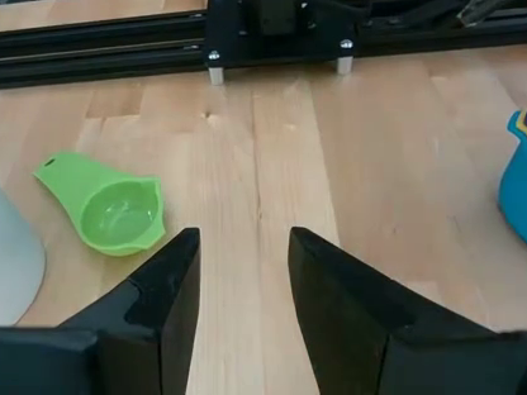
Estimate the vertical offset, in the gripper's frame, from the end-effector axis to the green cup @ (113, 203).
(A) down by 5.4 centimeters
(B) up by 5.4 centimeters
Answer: A
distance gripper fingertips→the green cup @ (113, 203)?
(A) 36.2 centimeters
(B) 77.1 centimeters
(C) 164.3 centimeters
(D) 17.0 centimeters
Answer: D
